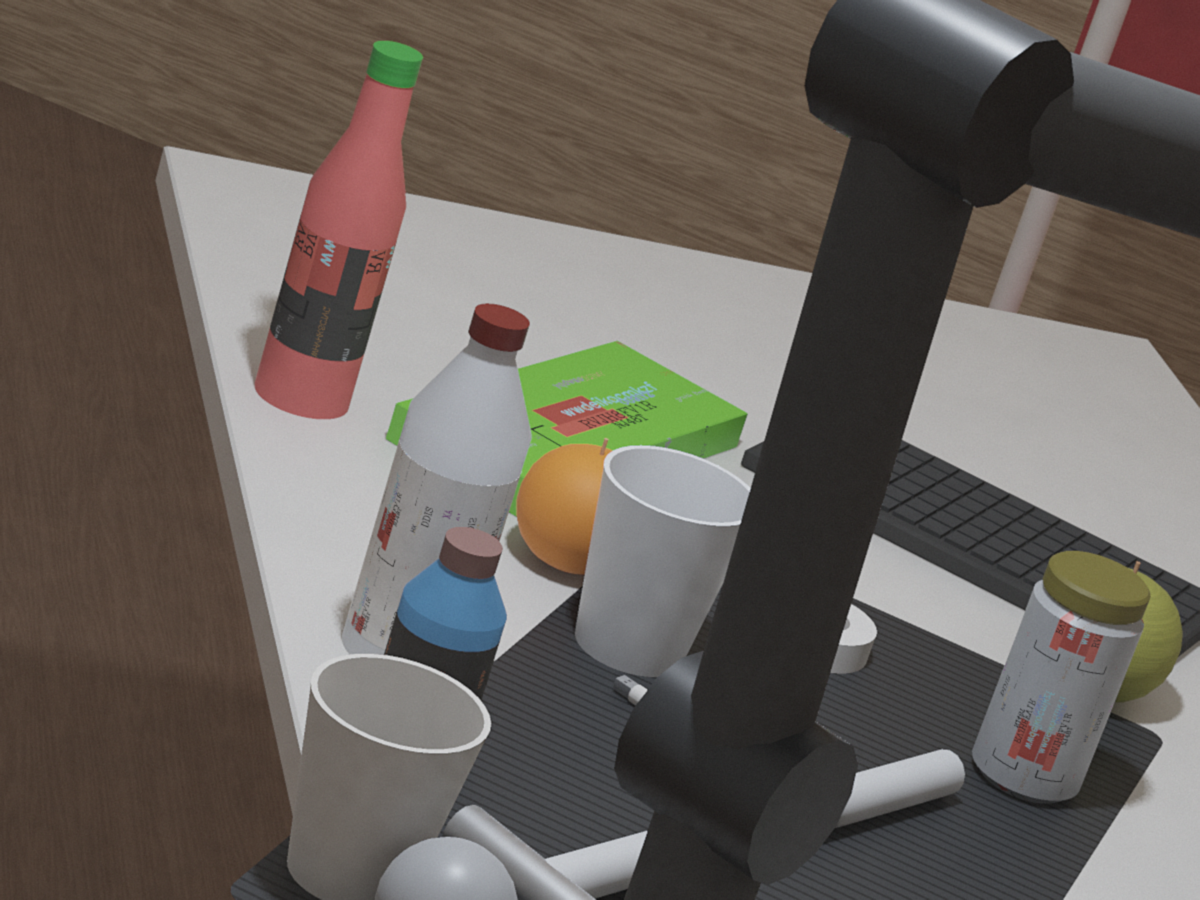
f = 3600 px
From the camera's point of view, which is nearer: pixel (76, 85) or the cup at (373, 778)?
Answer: the cup at (373, 778)
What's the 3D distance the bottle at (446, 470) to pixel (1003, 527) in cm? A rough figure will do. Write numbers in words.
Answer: fifty-five centimetres
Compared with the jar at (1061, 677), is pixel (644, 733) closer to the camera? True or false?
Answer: true
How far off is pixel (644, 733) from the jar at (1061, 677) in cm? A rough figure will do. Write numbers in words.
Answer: fifty-one centimetres
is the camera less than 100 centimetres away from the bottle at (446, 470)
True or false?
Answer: false
